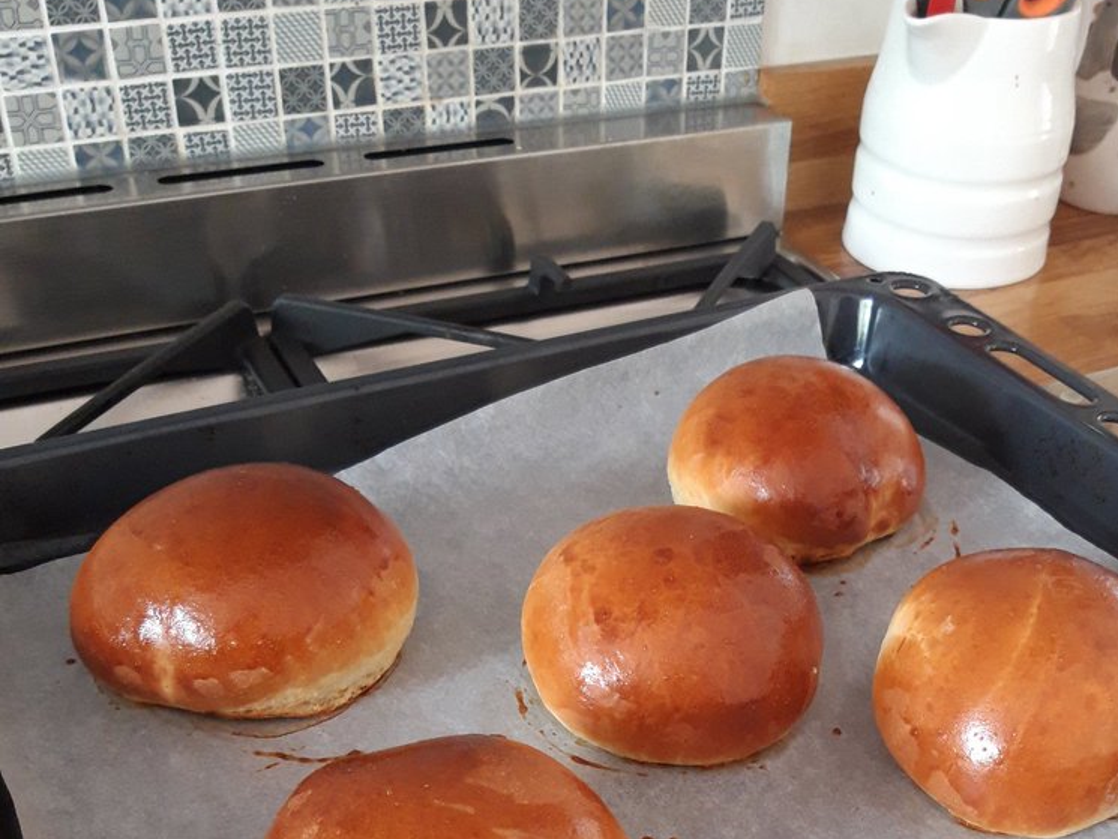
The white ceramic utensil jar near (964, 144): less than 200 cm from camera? yep
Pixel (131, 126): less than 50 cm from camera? nope
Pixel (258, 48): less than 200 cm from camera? yep
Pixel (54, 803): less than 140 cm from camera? yep
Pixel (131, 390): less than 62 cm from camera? nope
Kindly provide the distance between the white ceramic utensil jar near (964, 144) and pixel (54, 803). 56.2 cm
